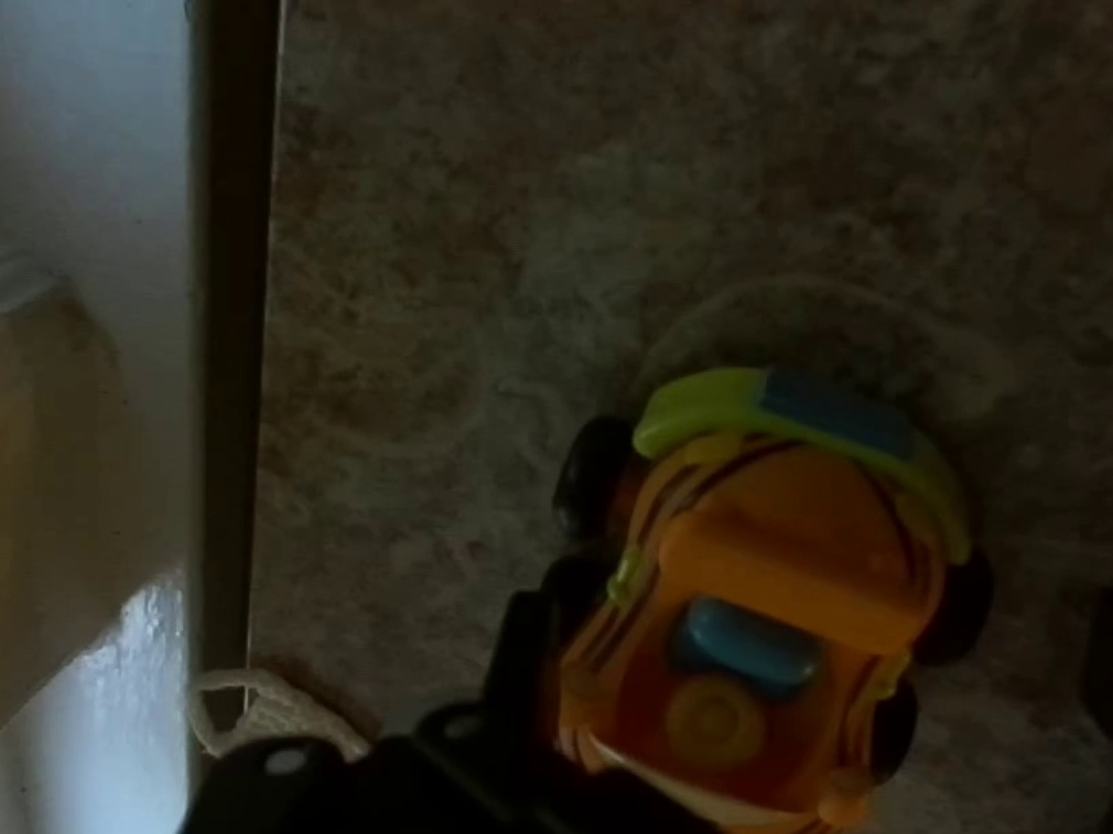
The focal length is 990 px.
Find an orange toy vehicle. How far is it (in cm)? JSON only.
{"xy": [778, 577], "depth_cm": 17.6}
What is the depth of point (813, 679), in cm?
20.5
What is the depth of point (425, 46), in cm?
20.1
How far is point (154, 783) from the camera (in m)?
0.438
